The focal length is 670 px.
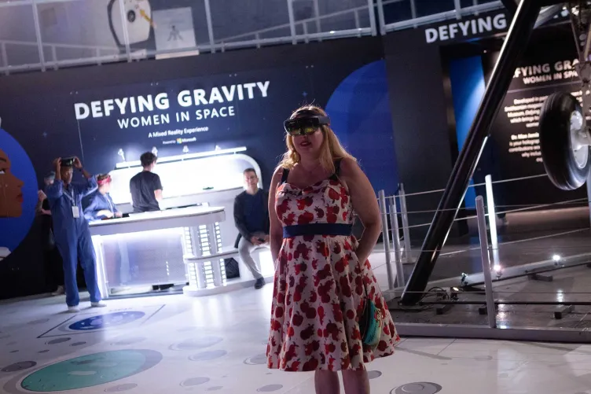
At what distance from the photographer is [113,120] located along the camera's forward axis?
29.8ft

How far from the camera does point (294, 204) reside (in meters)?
2.78

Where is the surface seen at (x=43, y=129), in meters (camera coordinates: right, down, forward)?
(-3.35, -0.90, 8.90)

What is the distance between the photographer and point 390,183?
980 centimetres

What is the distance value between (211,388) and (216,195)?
4.93 m

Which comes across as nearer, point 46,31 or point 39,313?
point 39,313

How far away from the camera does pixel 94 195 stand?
8055 millimetres

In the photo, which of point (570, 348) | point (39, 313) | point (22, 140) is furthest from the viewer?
point (22, 140)

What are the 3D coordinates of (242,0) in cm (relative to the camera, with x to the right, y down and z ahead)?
(-74, -275, 936)

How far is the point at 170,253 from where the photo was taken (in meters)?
7.63

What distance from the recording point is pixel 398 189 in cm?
974

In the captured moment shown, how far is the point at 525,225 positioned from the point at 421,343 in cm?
583

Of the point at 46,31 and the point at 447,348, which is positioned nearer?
the point at 447,348

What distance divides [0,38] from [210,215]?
14.2ft

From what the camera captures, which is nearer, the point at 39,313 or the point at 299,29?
the point at 39,313

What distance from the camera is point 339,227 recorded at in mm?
2766

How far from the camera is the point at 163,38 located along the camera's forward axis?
9227 mm

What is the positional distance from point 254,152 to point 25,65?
10.9ft

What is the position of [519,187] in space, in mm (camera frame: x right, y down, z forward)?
(3613, -152, 10797)

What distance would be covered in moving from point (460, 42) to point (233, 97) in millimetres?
3189

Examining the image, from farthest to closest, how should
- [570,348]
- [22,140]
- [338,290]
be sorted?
1. [22,140]
2. [570,348]
3. [338,290]

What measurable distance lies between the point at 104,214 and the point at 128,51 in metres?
2.58

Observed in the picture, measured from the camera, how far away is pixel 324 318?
106 inches
